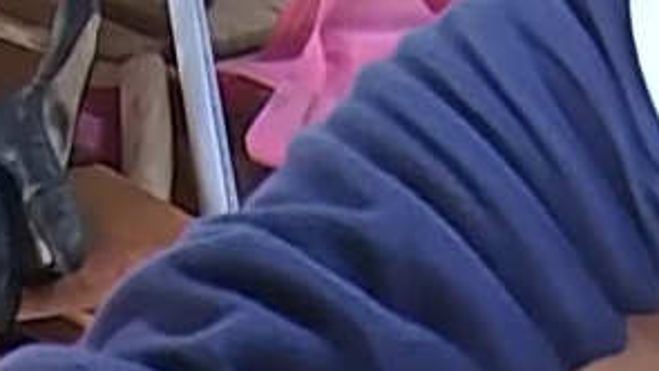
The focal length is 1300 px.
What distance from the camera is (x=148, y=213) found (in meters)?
0.652

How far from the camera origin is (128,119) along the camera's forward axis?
2.262ft

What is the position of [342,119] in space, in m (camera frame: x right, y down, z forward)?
(0.004, -0.017, 0.341)

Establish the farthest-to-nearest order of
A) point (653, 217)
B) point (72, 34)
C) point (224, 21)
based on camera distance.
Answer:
point (224, 21) → point (72, 34) → point (653, 217)

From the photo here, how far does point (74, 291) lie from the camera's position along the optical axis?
629 millimetres

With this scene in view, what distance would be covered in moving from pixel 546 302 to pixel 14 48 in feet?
1.483

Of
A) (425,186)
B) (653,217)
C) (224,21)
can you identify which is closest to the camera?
(425,186)

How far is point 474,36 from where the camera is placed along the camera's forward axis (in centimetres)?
35.0

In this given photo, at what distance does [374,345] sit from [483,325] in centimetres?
3.6

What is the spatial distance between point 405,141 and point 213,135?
38.8 cm

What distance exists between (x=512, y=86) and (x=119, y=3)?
1.727ft

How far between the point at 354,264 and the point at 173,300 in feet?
0.140

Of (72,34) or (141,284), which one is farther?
(72,34)

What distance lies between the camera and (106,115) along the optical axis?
719 millimetres

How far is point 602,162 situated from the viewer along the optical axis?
0.334 metres

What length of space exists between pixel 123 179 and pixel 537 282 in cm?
37.4

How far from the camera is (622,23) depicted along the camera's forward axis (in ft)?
1.132

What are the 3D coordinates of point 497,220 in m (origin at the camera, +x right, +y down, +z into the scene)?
(0.041, 0.008, 0.320)

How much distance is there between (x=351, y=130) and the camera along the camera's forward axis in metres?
0.334

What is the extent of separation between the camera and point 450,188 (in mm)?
319

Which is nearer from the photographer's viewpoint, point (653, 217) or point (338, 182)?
point (338, 182)

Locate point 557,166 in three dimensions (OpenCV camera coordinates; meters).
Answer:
(0.058, -0.005, 0.330)

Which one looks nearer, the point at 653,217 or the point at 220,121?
the point at 653,217
